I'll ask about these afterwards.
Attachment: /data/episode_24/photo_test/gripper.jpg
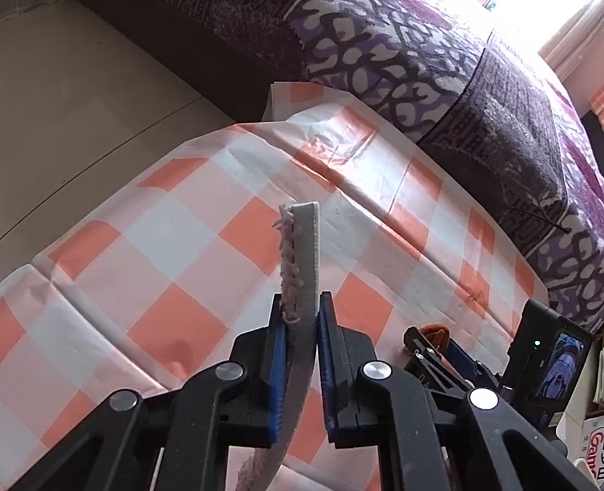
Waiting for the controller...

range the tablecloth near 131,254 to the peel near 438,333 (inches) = 11
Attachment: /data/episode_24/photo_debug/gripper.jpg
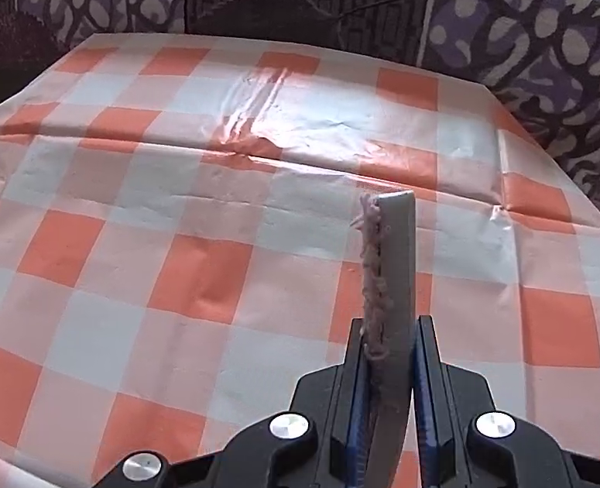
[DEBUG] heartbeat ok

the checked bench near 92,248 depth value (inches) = 12
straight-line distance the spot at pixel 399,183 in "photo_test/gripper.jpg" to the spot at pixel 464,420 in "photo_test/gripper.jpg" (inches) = 14
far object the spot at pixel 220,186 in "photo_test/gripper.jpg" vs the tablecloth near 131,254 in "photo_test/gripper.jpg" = spot at pixel 220,186 in "photo_test/gripper.jpg"
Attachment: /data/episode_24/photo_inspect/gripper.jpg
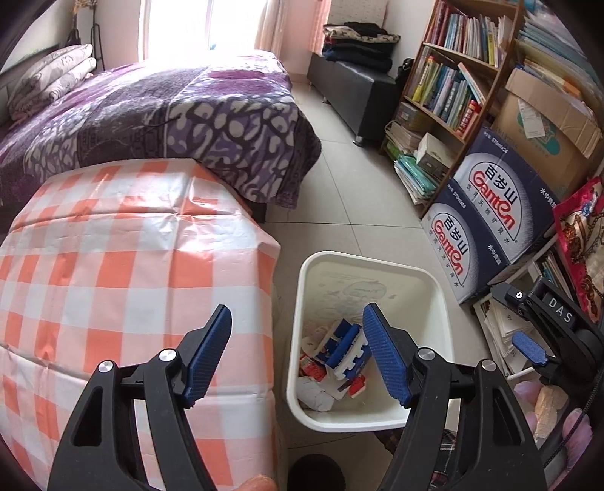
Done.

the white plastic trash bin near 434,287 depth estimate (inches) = 12
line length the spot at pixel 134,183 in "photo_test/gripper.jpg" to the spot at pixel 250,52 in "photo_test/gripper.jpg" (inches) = 14
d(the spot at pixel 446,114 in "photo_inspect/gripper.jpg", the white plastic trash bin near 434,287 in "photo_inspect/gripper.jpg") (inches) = 31
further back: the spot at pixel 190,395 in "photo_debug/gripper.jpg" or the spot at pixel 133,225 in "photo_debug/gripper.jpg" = spot at pixel 133,225 in "photo_debug/gripper.jpg"
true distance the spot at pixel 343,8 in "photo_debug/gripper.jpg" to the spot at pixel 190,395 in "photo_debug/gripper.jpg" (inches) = 15
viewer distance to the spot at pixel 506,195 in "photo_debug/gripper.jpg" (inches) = 13
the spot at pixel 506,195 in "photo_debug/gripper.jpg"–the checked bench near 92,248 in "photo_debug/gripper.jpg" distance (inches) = 12
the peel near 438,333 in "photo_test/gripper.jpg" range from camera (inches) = 12
